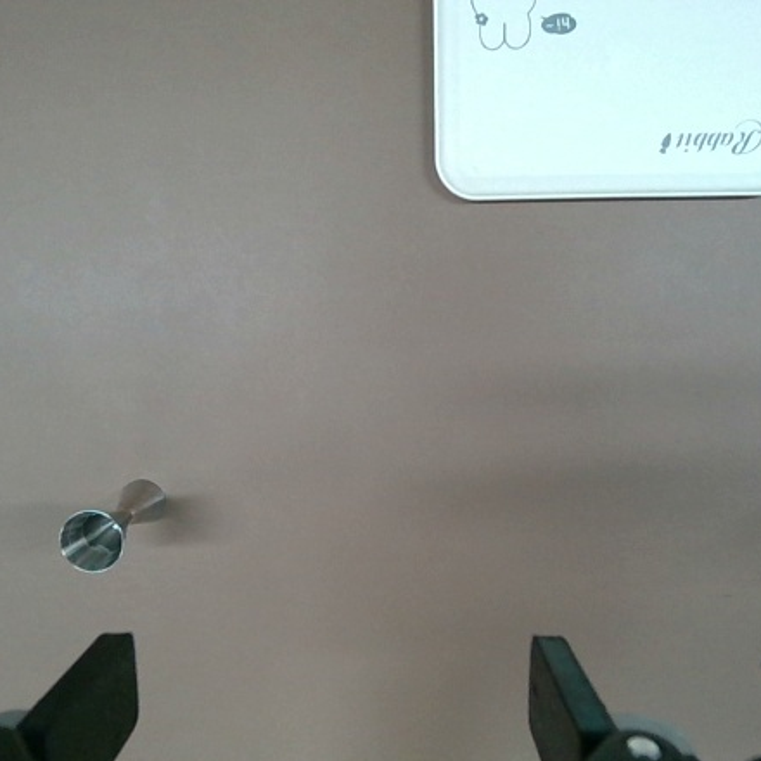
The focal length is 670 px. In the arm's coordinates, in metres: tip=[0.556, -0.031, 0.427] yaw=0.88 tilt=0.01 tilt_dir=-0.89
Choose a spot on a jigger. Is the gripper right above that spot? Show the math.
Jigger: pixel (108, 524)
Going straight down, the gripper lands at: (366, 443)
Error right in the image ≈ -0.200 m
Error up in the image ≈ -0.049 m
Image right, in the arm's axes = (cos(yaw), sin(yaw)) = (cos(0.88), sin(0.88)) = (0.637, 0.771)
Image up, in the arm's axes = (-sin(yaw), cos(yaw)) = (-0.771, 0.637)
Move = error right × image right + error up × image up = -0.200 × (0.637, 0.771) + (-0.049) × (-0.771, 0.637) = (-0.090, -0.185) m
Target = tip + move = (0.556, -0.031) + (-0.090, -0.185) = (0.466, -0.216) m
Length of the move = √((-0.090)² + (-0.185)²) = 0.206 m
Lined up (within 0.02 m)? 0.206 ≥ 0.02, so no
